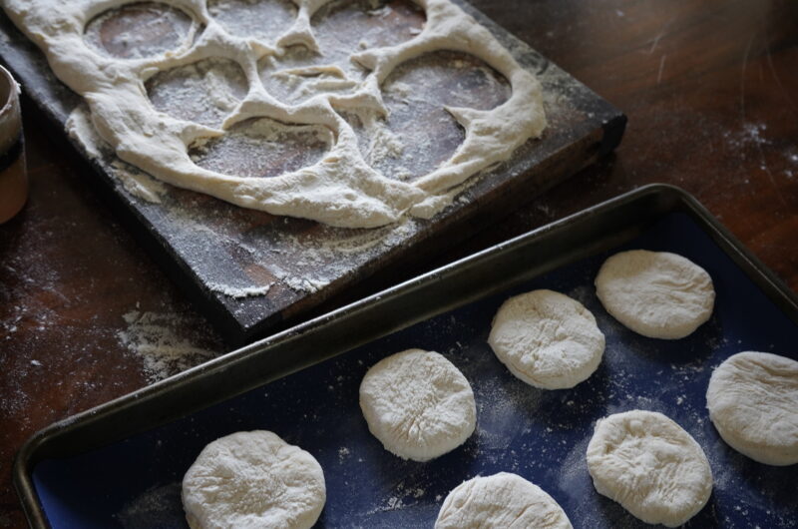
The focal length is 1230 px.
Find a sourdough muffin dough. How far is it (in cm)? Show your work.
Position in the image: (253, 484)
Opposite edges: (183, 485), (323, 483)
Apparent size = √((323 − 183)² + (485 − 483)²) = 140 px
Real size ≈ 8.4 cm
Distance from the camera = focal length × real size ÷ apparent size = 1230 × 8.4 ÷ 140 = 73.8 cm
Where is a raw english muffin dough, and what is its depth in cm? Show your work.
Position in the image: (500, 505)
Opposite edges: (443, 504), (562, 508)
Apparent size = √((562 − 443)² + (508 − 504)²) = 119 px
Real size ≈ 7.1 cm
Distance from the camera = focal length × real size ÷ apparent size = 1230 × 7.1 ÷ 119 = 73.4 cm
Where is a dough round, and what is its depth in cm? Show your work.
Position in the image: (649, 467)
Opposite edges: (596, 428), (703, 505)
Apparent size = √((703 − 596)² + (505 − 428)²) = 132 px
Real size ≈ 8.2 cm
Distance from the camera = focal length × real size ÷ apparent size = 1230 × 8.2 ÷ 132 = 76.4 cm
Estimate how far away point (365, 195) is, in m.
0.873
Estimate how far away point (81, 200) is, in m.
0.913
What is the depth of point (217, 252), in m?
0.834
